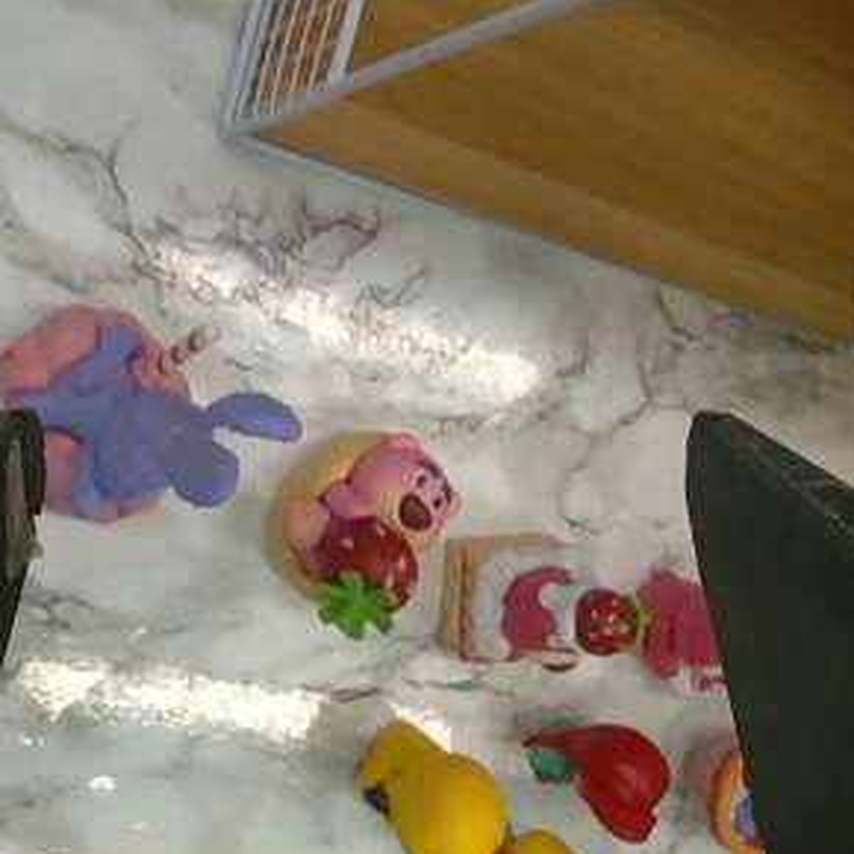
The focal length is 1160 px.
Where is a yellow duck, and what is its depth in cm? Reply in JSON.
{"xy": [443, 802], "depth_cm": 36.7}
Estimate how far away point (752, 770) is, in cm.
11.9
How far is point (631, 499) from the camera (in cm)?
46.1
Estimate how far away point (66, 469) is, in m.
0.33
